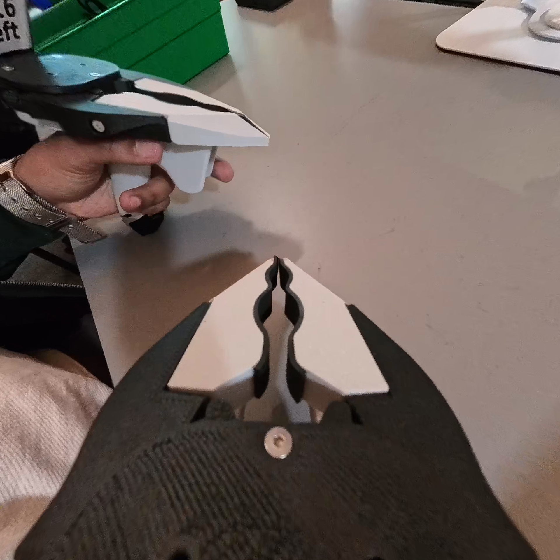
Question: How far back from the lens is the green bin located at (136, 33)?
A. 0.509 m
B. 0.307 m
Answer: B. 0.307 m

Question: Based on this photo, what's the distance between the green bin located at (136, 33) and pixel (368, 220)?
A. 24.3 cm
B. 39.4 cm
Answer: B. 39.4 cm

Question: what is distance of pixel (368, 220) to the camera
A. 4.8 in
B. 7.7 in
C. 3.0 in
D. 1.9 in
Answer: B. 7.7 in

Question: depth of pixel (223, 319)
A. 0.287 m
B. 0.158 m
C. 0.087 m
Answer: C. 0.087 m

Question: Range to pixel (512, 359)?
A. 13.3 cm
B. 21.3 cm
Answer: A. 13.3 cm

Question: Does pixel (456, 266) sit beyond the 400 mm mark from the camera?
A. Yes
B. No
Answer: B. No

